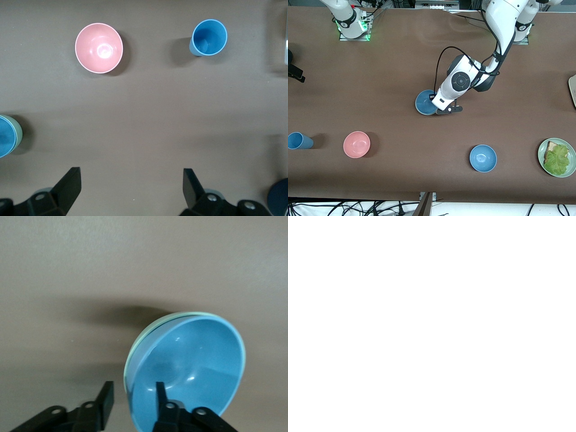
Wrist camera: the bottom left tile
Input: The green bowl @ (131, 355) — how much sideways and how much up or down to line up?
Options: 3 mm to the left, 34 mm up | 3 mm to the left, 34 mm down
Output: 3 mm to the left, 34 mm up
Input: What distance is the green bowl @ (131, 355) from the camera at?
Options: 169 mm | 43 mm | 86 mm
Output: 169 mm
